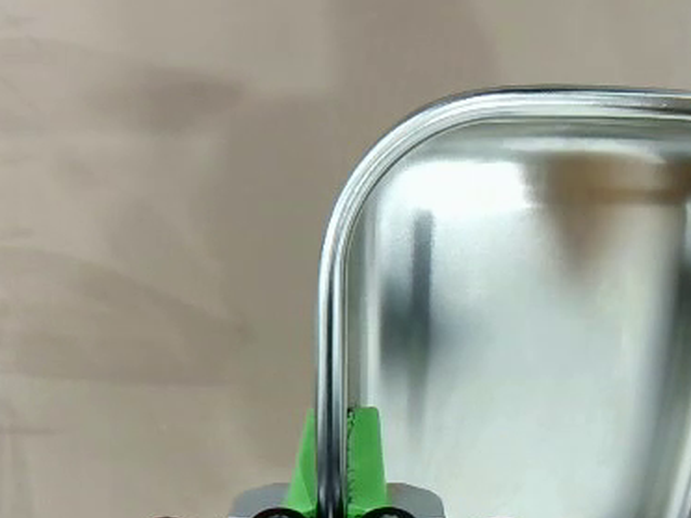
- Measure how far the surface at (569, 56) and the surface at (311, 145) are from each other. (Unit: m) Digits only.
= 0.147
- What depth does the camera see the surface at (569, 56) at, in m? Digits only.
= 0.336
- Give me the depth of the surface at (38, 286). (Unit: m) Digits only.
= 0.335
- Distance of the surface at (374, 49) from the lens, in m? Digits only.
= 0.328
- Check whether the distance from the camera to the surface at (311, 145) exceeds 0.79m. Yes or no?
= no
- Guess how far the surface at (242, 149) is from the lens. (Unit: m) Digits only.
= 0.332
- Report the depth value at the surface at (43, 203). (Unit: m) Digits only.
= 0.328
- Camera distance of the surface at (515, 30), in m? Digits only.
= 0.332
